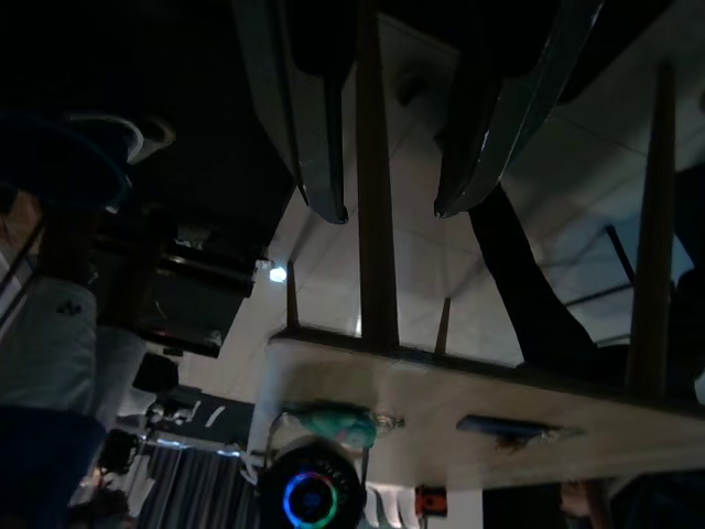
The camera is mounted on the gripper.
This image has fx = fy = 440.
Q: Figure out the depth difference between the spot at pixel 427,498 and the closer spot at pixel 343,368
Answer in millimetres. Number only.
A: 794
